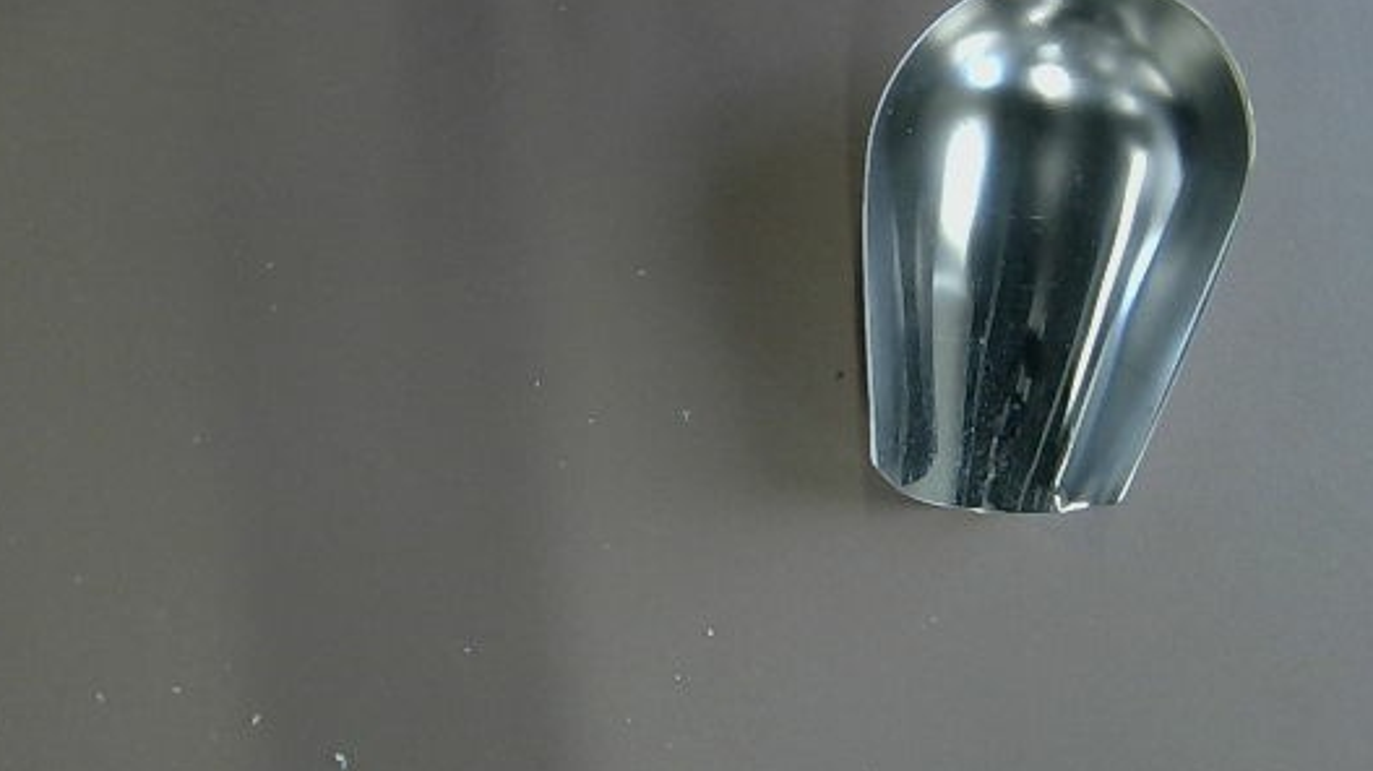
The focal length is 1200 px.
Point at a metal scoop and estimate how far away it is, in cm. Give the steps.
Position in the image: (1059, 160)
Opposite edges: (901, 63), (1245, 177)
Apparent span = √((1245 - 901)² + (177 - 63)²) = 362 px
True span ≈ 9.2 cm
Depth = focal length · true span / apparent span = 1200 · 9.2 / 362 = 30.5 cm
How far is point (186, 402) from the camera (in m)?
0.344
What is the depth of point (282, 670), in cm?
34.8
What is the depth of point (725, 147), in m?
0.342
